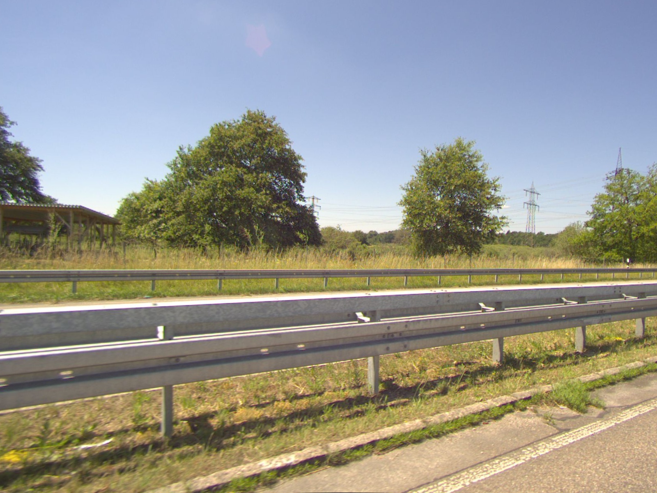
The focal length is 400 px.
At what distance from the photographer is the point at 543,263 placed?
1064 inches

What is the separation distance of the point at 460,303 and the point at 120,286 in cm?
1072

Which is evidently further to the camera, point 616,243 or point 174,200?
point 616,243

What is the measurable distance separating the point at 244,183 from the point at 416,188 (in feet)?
46.1

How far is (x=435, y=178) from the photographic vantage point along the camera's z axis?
101 ft

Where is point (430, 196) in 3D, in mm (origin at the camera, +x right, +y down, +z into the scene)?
(7483, -3497, 29207)

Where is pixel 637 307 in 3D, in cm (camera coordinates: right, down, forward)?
(515, 97, 649)

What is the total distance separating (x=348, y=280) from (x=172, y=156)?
25.9 m

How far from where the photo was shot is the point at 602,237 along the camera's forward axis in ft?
161

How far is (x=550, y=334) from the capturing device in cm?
673

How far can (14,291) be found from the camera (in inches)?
431

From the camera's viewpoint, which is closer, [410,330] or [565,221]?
[410,330]

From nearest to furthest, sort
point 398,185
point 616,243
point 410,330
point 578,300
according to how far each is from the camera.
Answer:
point 410,330 < point 578,300 < point 398,185 < point 616,243

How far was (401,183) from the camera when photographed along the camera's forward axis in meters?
34.1

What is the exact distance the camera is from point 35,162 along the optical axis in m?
44.6

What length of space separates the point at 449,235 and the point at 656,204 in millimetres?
33125

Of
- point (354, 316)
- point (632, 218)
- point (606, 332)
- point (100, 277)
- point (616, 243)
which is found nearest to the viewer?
point (354, 316)

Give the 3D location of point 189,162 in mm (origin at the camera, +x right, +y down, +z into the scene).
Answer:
(-11781, -6870, 35053)

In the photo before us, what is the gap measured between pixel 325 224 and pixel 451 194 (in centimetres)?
4807

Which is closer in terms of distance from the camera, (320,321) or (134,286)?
(320,321)

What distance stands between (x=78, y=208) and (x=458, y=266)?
29492 mm

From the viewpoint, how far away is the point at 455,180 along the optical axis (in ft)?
92.6

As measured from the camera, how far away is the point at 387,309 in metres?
4.76
